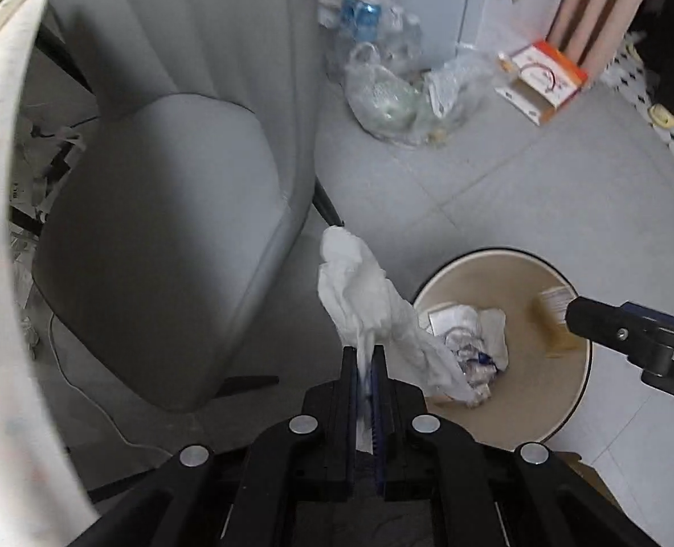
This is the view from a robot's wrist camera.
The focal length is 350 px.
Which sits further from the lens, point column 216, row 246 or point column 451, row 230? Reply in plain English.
Probably point column 451, row 230.
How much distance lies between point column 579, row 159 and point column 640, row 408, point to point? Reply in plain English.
roughly 75.0 cm
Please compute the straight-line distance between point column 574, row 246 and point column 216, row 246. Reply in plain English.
85.0 cm
